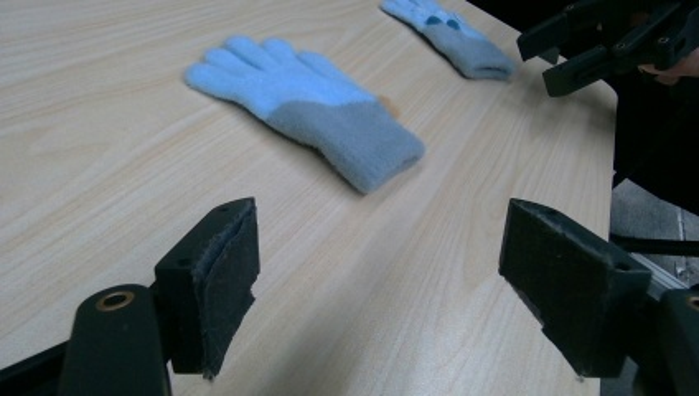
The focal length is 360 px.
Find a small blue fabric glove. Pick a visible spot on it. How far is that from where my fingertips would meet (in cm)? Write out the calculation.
Where the fingertips would meet: at (380, 221), depth ≈ 11.4 cm
Small blue fabric glove: at (284, 83), depth ≈ 19.9 cm
Forward = object depth − fingertip depth = 19.9 − 11.4 = 8.5 cm
Right of the fingertips ≈ -4.6 cm
Down from the fingertips ≈ -7.2 cm
Total distance = √(forward² + right² + down²) = √(8.5² + (-4.6)² + (-7.2)²) = 12.1 cm
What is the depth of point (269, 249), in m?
0.149
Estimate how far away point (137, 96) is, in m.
0.179
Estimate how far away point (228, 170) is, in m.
0.168
